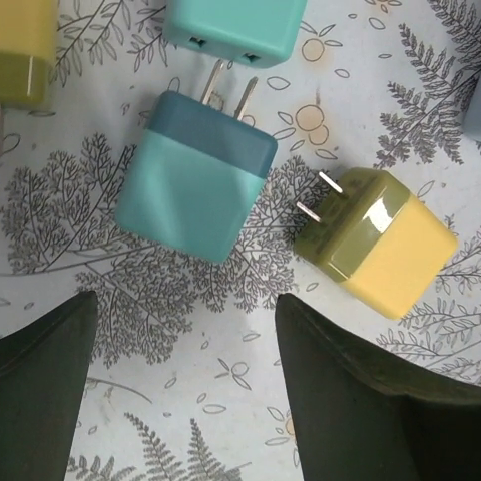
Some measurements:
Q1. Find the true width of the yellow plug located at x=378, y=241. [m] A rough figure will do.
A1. 0.05 m wide.

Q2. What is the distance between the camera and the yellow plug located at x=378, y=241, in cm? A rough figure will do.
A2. 15 cm from the camera.

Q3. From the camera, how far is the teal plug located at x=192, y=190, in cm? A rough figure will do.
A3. Roughly 13 cm.

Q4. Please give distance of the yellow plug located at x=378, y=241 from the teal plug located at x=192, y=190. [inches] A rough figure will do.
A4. I get 3 in.

